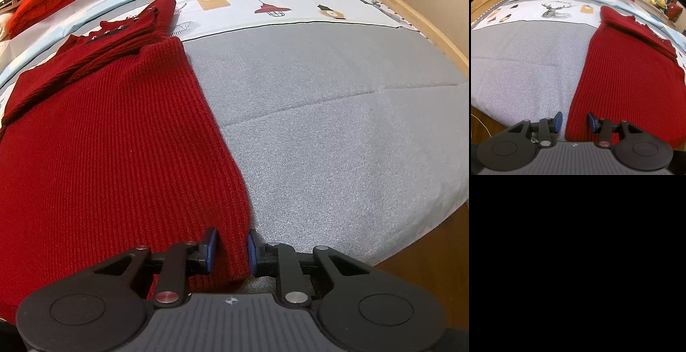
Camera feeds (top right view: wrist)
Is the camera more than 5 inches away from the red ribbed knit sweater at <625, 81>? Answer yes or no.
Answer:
yes
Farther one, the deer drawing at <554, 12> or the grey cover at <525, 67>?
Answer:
deer drawing
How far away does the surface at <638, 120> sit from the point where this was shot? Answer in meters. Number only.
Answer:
0.164
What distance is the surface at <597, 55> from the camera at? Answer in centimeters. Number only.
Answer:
22.2
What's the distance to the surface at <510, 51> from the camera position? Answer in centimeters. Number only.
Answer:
21.9
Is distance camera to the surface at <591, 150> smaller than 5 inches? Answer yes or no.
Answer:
yes
